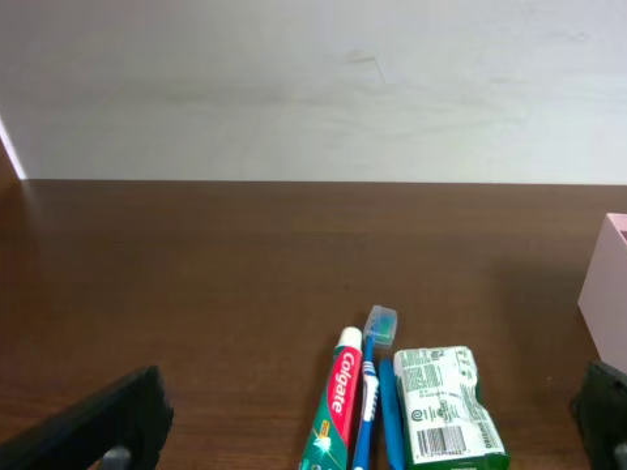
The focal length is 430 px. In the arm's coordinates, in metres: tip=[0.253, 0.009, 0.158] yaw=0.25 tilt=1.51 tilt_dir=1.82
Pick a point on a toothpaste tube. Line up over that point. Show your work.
Toothpaste tube: at (327, 448)
Where the gripper would land: below the image
Offset right in the image ≈ -0.027 m
Offset up in the image ≈ 0.086 m
Image right, in the arm's axes = (cos(yaw), sin(yaw)) = (cos(0.25), sin(0.25)) = (0.969, 0.247)
Image up, in the arm's axes = (-sin(yaw), cos(yaw)) = (-0.247, 0.969)
Move = offset right · image right + offset up · image up = -0.027 · (0.969, 0.247) + 0.086 · (-0.247, 0.969) = (-0.047, 0.077) m
Goal = tip + move = (0.253, 0.009) + (-0.047, 0.077) = (0.206, 0.086) m
Length of the move = √((-0.047)² + 0.077²) = 0.090 m
Lined up to begin with (within 0.02 m)? 0.090 ≥ 0.02, so no
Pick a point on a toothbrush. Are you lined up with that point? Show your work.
Toothbrush: at (382, 324)
Where the gripper would land: below the image
Offset right in the image ≈ 0.005 m
Offset up in the image ≈ 0.195 m
Image right, in the arm's axes = (cos(yaw), sin(yaw)) = (cos(0.25), sin(0.25)) = (0.969, 0.247)
Image up, in the arm's axes = (-sin(yaw), cos(yaw)) = (-0.247, 0.969)
Move = offset right · image right + offset up · image up = 0.005 · (0.969, 0.247) + 0.195 · (-0.247, 0.969) = (-0.043, 0.190) m
Goal = tip + move = (0.253, 0.009) + (-0.043, 0.190) = (0.210, 0.199) m
Length of the move = √((-0.043)² + 0.190²) = 0.195 m
Lined up (within 0.02 m)? 0.195 ≥ 0.02, so no
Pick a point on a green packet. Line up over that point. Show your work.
Green packet: at (451, 436)
Where the gripper would land: below the image
Offset right in the image ≈ 0.043 m
Offset up in the image ≈ 0.084 m
Image right, in the arm's axes = (cos(yaw), sin(yaw)) = (cos(0.25), sin(0.25)) = (0.969, 0.247)
Image up, in the arm's axes = (-sin(yaw), cos(yaw)) = (-0.247, 0.969)
Move = offset right · image right + offset up · image up = 0.043 · (0.969, 0.247) + 0.084 · (-0.247, 0.969) = (0.021, 0.092) m
Goal = tip + move = (0.253, 0.009) + (0.021, 0.092) = (0.274, 0.101) m
Length of the move = √(0.021² + 0.092²) = 0.094 m
Lined up to begin with (within 0.02 m)? 0.094 ≥ 0.02, so no
